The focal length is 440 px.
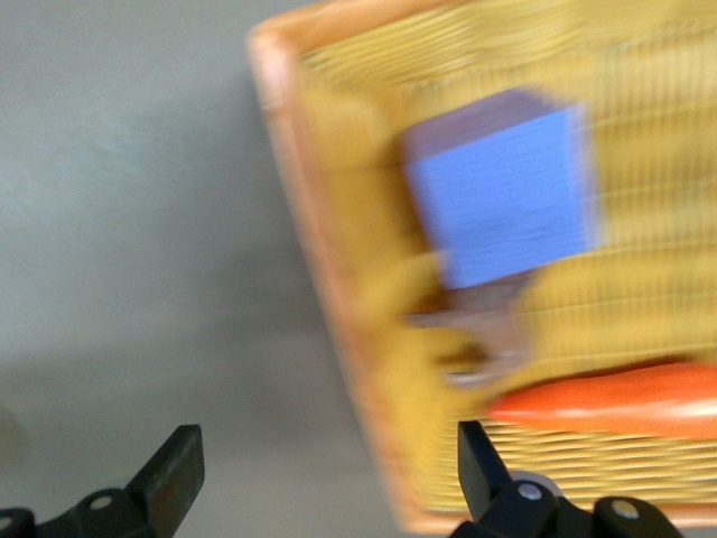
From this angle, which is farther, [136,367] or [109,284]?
[136,367]

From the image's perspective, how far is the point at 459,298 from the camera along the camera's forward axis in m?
0.230

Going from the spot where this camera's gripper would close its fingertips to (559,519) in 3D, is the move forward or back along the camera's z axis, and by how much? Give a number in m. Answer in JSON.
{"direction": "back", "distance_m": 0.066}

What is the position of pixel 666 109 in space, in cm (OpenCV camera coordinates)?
(14.7, -7.8, 20.7)

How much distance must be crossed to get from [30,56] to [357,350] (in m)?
0.235

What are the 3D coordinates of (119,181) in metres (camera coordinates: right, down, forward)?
(-0.144, -0.053, 0.256)

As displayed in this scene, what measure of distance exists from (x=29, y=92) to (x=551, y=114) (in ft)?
0.888

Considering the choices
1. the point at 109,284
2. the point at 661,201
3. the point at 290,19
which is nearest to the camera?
the point at 290,19

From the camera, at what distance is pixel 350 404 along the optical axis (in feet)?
1.007

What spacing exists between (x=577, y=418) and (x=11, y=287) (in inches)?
15.19

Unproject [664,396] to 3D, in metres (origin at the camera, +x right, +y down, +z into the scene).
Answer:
(0.176, 0.073, 0.249)

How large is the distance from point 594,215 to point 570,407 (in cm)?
11.8

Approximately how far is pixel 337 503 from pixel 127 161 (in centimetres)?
29.7

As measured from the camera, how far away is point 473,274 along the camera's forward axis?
182 millimetres

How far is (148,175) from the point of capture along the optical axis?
253 millimetres

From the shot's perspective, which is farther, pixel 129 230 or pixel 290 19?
pixel 129 230

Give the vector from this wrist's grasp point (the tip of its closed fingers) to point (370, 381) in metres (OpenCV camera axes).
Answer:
(0.015, -0.005, 0.052)

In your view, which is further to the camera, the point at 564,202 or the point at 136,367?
the point at 136,367

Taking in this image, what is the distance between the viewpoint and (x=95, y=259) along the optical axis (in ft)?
0.922

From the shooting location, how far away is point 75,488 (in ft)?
1.255

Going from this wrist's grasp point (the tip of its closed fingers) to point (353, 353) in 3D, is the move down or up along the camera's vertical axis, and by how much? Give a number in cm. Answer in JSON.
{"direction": "up", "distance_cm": 2.0}

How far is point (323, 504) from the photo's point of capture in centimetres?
35.5

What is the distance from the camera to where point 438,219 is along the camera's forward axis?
0.564 ft

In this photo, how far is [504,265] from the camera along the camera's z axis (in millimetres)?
179

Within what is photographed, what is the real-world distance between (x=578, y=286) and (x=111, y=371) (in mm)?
327

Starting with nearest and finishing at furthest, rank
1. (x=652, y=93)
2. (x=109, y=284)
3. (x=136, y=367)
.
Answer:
1. (x=652, y=93)
2. (x=109, y=284)
3. (x=136, y=367)

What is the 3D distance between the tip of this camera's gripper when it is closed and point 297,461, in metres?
0.198
